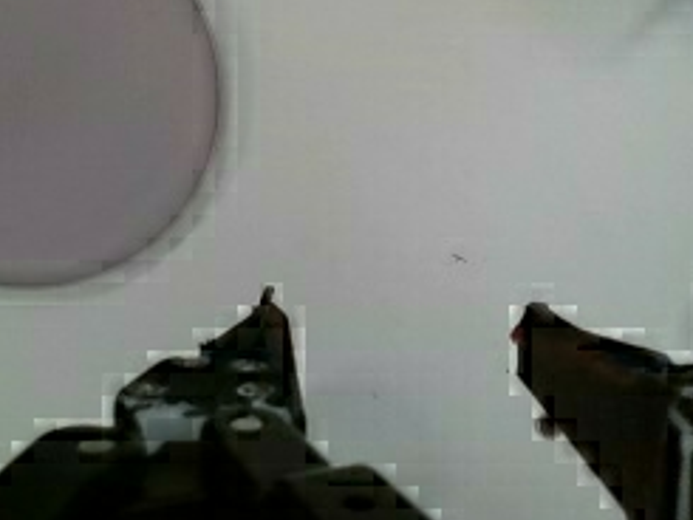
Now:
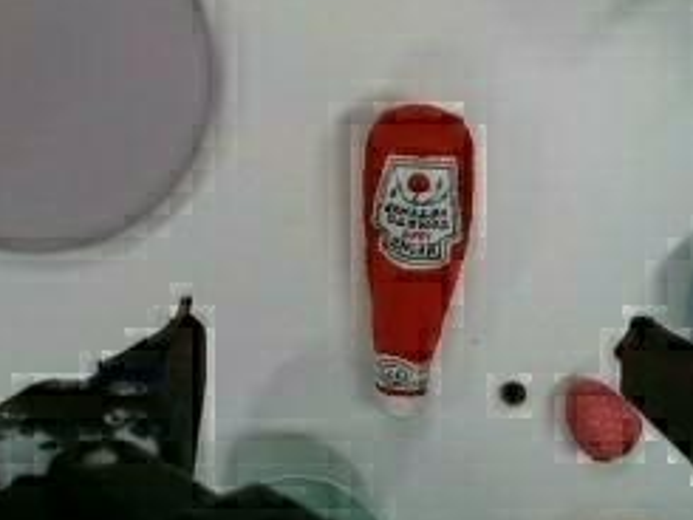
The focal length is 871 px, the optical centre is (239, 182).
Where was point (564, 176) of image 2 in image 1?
[600, 188]
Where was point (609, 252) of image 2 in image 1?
[650, 272]
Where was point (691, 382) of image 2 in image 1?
on the gripper
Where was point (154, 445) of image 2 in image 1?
on the gripper
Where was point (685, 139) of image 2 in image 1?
out of view
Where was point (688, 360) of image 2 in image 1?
on the gripper
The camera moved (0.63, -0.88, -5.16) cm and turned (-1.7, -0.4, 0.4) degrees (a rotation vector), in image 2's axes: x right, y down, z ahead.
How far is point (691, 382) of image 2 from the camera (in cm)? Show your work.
Same point in image 1: it moves with the camera, so can't triangulate
Depth ≈ 14.5 cm
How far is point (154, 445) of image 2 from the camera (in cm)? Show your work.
Same point in image 1: it moves with the camera, so can't triangulate
Depth ≈ 10.9 cm
